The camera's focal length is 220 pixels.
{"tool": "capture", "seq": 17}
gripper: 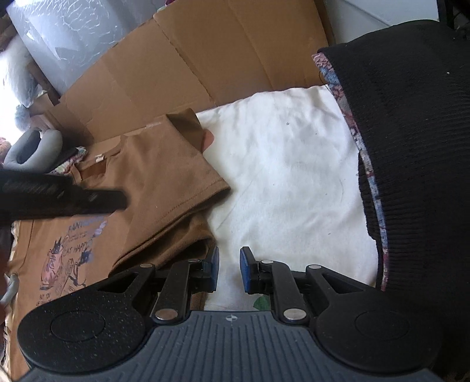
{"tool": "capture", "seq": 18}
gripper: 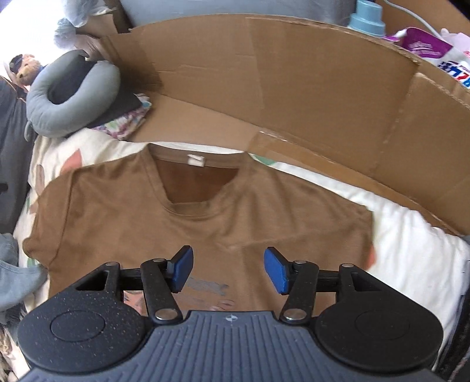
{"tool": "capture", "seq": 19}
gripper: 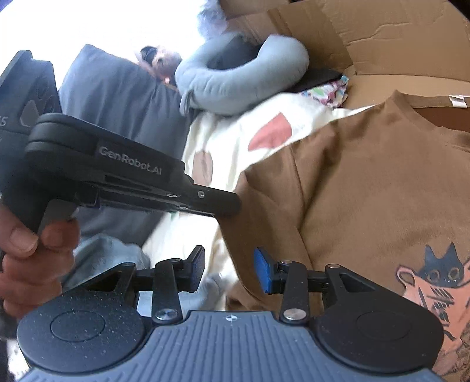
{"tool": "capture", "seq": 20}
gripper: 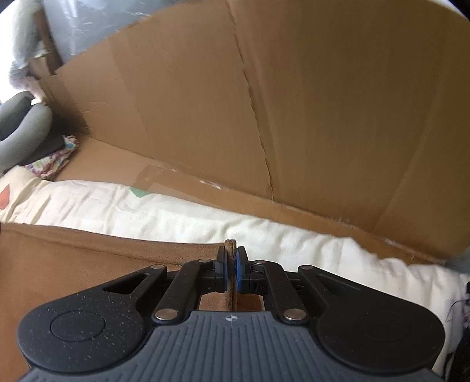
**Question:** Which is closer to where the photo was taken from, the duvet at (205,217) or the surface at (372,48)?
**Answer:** surface at (372,48)

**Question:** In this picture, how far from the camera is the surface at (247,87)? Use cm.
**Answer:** 16.5

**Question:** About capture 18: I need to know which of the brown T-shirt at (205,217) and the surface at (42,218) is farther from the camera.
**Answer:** surface at (42,218)

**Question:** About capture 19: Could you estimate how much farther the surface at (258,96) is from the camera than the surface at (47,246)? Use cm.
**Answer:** 29.1

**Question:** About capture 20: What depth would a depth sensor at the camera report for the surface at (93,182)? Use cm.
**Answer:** 34.2

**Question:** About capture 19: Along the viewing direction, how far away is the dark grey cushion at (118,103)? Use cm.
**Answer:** 45.5

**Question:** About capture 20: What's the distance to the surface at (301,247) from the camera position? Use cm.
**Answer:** 20.3

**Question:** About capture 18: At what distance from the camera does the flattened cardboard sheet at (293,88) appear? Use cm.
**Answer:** 29.1

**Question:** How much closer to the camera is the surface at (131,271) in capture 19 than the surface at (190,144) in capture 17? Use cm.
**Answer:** 22.5

